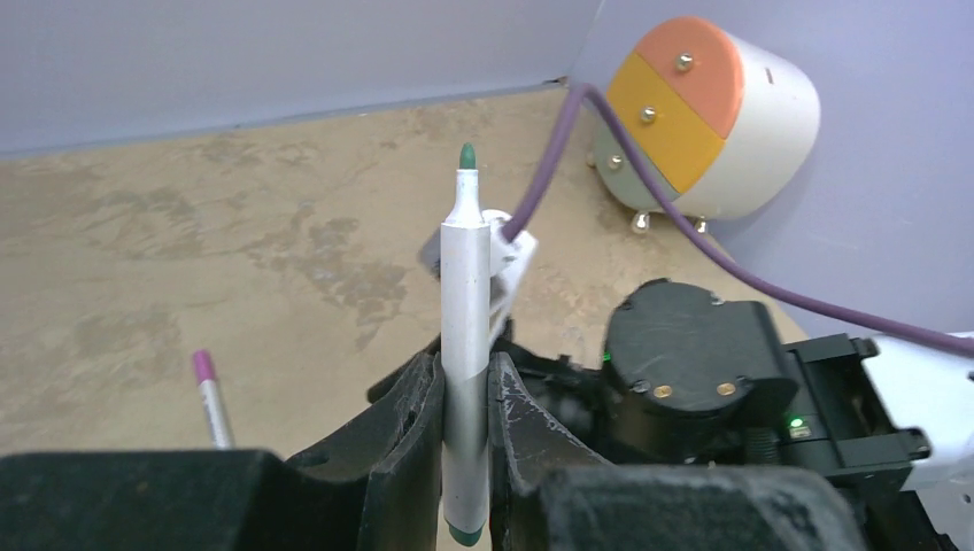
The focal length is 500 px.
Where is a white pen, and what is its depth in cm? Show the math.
Pixel: (464, 229)
Opposite edges: (441, 344), (488, 344)
Apparent span = 488 - 441 = 47 px
Real span ≈ 1.2 cm
Distance from the camera = focal length × real span / apparent span = 500 × 1.2 / 47 = 12.8 cm
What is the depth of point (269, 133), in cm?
61.8
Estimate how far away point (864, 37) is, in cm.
59.8
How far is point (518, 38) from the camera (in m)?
0.808
